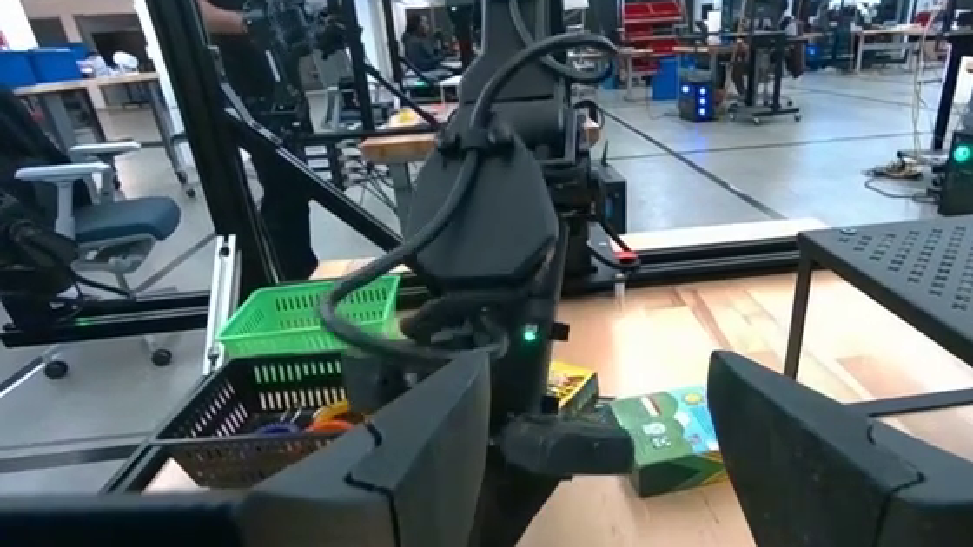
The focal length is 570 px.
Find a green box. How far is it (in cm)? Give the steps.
Position in the image: (666, 419)
Opposite edges: (656, 393), (680, 488)
Span in pixels = √((680 - 656)² + (488 - 393)²) = 98 px
Real span ≈ 7.1 cm
Depth = focal length × real span / span in pixels = 570 × 7.1 / 98 = 41.3 cm
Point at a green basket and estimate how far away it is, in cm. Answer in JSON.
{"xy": [280, 309], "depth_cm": 58.2}
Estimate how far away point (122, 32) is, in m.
4.455
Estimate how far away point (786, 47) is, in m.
5.069
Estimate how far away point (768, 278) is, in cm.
66.8
